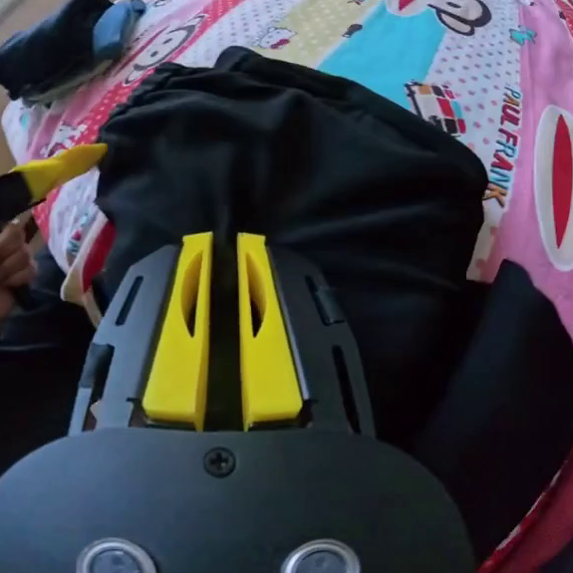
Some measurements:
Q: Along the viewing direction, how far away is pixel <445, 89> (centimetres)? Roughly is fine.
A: About 23 centimetres.
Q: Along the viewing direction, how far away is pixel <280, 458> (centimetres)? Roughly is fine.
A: About 5 centimetres.
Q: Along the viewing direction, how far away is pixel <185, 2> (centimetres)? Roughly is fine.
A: About 37 centimetres.
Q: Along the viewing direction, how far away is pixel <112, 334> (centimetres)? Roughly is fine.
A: About 7 centimetres.
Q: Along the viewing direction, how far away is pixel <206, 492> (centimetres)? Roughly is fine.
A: About 4 centimetres.
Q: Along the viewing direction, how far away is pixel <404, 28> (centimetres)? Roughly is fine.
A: About 25 centimetres.
